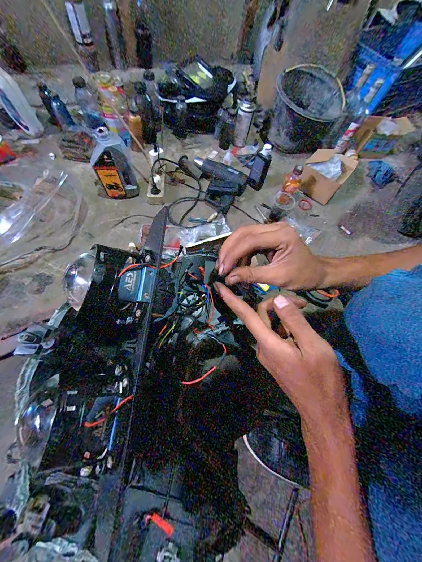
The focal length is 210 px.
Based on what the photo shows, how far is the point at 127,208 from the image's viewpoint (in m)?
0.710

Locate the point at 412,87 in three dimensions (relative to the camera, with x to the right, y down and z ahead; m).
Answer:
(0.947, -0.921, 0.939)

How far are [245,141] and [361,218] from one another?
56.0cm

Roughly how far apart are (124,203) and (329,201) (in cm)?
77.6

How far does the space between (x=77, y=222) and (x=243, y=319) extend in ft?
2.204

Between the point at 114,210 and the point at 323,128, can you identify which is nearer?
the point at 114,210

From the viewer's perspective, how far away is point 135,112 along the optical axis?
706mm

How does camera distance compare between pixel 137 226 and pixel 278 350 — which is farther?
pixel 137 226

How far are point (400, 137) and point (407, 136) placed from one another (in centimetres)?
2.8

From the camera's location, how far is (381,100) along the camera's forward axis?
0.929 m

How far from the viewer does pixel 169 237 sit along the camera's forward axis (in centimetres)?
67.2

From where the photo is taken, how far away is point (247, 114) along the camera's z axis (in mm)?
746

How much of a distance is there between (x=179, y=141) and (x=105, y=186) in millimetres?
395

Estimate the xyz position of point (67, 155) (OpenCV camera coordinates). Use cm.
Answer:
(-55.3, -49.0, 75.7)

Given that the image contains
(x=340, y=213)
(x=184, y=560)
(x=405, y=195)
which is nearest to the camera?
(x=184, y=560)

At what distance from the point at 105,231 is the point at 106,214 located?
6.8 cm

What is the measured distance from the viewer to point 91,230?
0.656 meters

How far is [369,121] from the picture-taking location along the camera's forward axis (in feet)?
2.668

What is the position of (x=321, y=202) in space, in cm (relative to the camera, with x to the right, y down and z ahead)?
(42.6, -31.7, 80.7)

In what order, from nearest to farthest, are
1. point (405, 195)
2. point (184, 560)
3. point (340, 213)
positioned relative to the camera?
point (184, 560) < point (405, 195) < point (340, 213)

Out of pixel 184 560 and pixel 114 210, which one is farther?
pixel 114 210

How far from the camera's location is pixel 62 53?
0.774 meters

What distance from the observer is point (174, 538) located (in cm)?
21.3
